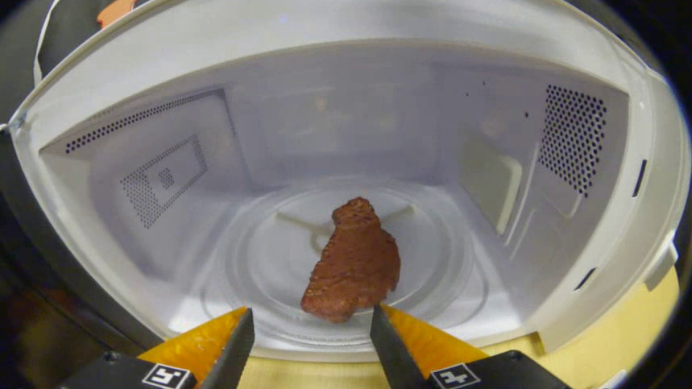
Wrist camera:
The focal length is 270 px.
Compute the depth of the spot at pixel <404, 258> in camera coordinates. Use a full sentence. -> The camera sees the spot at pixel <404, 258> at a depth of 0.204 m.
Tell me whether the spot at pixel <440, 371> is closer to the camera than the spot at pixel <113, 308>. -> Yes.
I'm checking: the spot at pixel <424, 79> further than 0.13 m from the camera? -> Yes.
